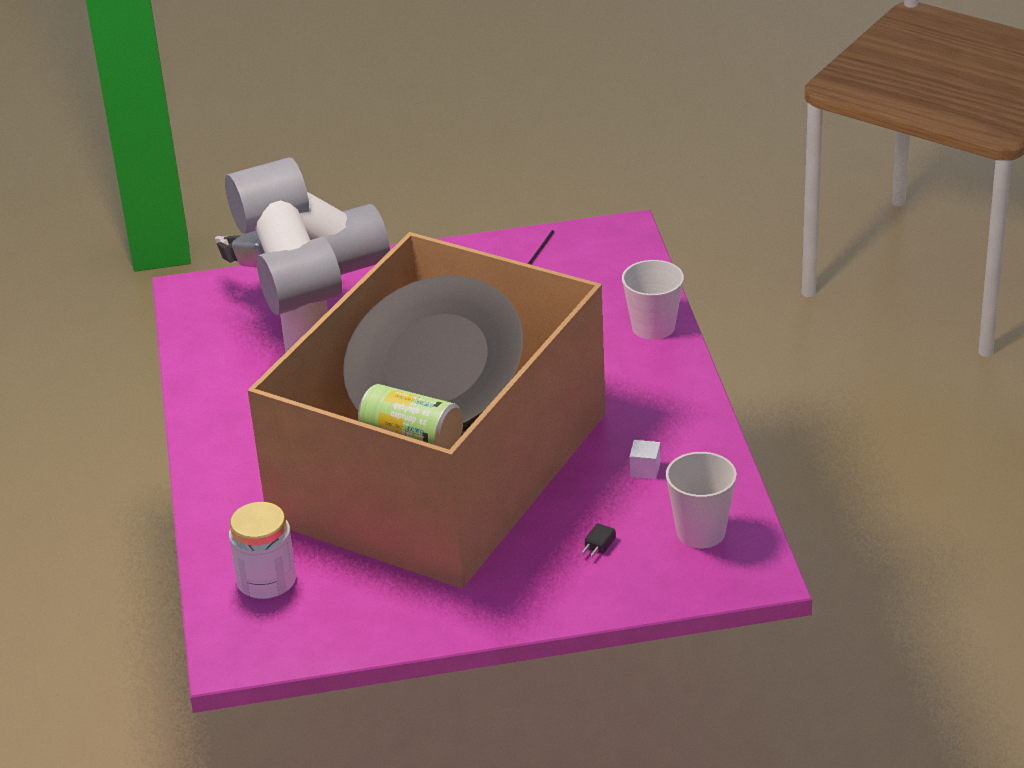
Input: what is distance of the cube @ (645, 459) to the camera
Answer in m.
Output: 3.10 m
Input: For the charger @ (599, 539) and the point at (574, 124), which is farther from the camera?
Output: the point at (574, 124)
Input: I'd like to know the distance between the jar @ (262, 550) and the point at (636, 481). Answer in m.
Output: 0.53 m
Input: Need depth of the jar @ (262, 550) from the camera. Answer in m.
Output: 2.91 m
